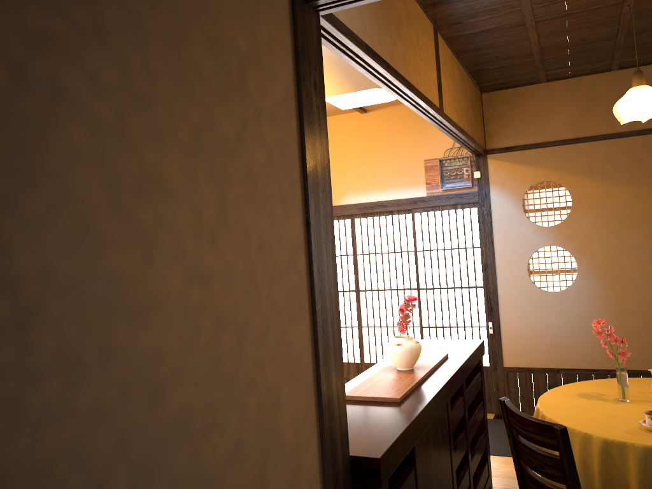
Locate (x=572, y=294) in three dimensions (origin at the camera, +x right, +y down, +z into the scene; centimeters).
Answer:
(221, 59, 505)

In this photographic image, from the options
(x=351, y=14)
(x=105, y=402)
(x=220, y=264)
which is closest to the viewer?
(x=105, y=402)

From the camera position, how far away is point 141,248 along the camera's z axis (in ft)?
3.50

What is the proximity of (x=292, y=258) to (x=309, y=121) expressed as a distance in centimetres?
45

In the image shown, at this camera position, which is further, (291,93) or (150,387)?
(291,93)

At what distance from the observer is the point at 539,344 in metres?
5.16

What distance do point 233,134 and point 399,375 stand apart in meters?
1.86

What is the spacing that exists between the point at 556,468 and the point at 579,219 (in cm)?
340

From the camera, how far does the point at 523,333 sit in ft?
17.1

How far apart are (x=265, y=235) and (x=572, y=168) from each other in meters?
4.32

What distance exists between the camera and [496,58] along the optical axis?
14.4 feet

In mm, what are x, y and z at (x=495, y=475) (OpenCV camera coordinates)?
(1176, 1723, 3925)

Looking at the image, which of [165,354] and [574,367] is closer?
[165,354]

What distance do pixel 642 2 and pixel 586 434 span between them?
8.59 ft

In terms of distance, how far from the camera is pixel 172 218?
45.5 inches

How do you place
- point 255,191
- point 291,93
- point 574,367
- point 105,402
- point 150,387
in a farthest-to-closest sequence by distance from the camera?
point 574,367 → point 291,93 → point 255,191 → point 150,387 → point 105,402

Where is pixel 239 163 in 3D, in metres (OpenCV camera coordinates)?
(-0.21, -0.16, 1.40)

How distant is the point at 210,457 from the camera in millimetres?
1209

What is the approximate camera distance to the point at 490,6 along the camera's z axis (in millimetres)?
3399

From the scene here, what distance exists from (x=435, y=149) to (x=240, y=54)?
4.33 metres

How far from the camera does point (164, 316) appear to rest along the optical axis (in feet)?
3.65

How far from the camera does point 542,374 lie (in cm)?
514

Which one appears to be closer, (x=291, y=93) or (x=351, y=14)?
(x=291, y=93)
